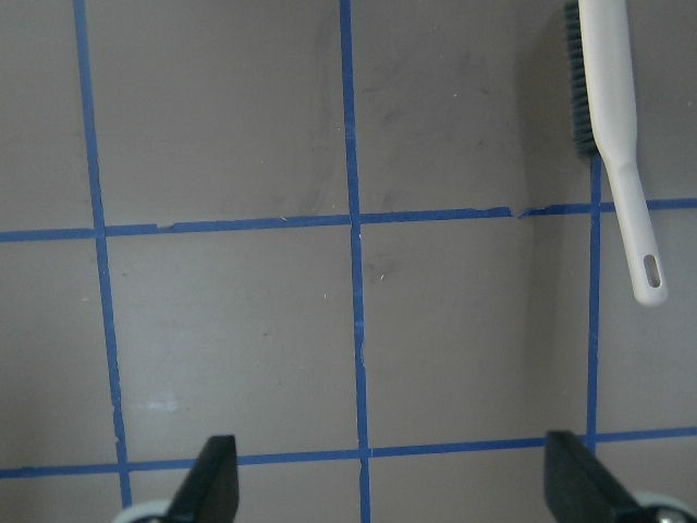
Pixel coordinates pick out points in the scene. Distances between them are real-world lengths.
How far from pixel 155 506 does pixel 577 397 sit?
44.8 cm

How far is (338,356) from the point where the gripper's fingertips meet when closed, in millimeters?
346

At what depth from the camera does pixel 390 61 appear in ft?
1.540

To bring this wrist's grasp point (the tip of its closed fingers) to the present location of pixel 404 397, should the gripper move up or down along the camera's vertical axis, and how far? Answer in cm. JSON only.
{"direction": "down", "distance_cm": 7.8}

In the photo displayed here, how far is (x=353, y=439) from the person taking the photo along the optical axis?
516mm

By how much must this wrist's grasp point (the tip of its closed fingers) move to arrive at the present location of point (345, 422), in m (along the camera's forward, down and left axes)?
(0.353, 0.104, 0.016)

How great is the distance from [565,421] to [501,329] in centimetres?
12.1

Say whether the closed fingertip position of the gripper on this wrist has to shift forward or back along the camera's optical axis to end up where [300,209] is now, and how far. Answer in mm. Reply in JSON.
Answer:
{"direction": "forward", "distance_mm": 324}

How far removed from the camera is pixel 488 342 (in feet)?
1.664

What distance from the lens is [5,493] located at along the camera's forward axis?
1.677 ft

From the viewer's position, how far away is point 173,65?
463 millimetres

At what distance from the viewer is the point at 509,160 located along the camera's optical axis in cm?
48.5

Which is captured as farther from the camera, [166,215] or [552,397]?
[552,397]

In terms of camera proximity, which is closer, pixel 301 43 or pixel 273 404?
pixel 301 43

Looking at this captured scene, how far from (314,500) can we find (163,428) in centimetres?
17.1

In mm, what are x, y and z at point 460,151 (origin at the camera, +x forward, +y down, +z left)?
(482, -106, -105)

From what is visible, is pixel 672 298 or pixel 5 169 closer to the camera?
pixel 5 169

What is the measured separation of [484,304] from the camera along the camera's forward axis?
0.502m

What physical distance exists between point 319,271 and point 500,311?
0.184 meters

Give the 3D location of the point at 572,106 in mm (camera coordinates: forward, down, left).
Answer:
(480, -149, -211)

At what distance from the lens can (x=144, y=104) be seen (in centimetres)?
46.6

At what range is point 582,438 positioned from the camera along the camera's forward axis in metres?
0.524

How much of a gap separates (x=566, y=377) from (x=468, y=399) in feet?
0.336

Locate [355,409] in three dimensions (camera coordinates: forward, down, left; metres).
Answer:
(0.512, 0.148, -0.006)

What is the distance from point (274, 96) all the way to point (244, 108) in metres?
0.030
